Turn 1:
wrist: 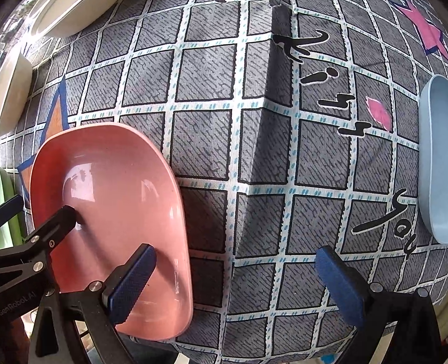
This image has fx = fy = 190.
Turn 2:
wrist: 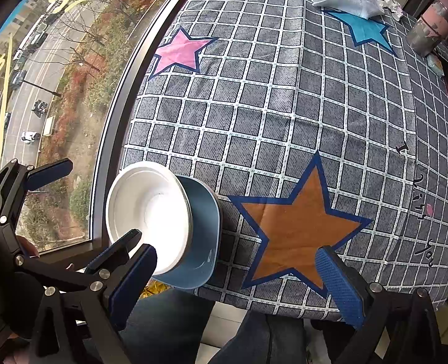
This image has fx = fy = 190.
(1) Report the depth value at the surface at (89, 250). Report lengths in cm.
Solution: 62.2 cm
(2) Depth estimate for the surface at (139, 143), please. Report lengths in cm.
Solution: 26.3 cm
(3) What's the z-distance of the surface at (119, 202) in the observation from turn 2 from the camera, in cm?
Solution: 22.5 cm
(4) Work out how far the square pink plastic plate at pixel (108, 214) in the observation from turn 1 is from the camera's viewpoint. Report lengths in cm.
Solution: 10.8 cm
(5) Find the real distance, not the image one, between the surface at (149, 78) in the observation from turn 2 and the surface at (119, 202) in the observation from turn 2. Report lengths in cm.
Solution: 20.0 cm
